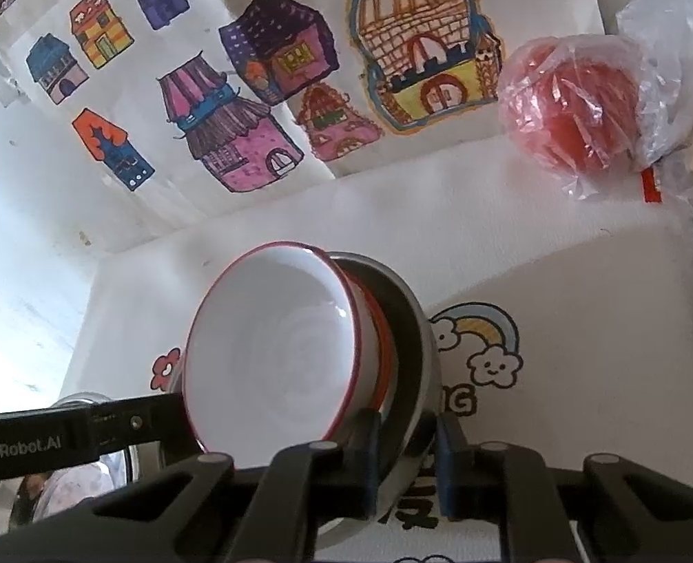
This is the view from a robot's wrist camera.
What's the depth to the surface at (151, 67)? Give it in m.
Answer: The surface at (151, 67) sits about 0.291 m away.
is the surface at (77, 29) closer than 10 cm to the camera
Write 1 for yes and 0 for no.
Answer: 0
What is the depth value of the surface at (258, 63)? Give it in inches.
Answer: I'd estimate 11.0 in.
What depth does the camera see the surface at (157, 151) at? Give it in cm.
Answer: About 34.8 cm from the camera.
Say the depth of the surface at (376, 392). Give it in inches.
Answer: Roughly 5.8 in.
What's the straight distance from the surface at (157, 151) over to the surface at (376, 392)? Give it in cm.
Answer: roughly 28.1 cm
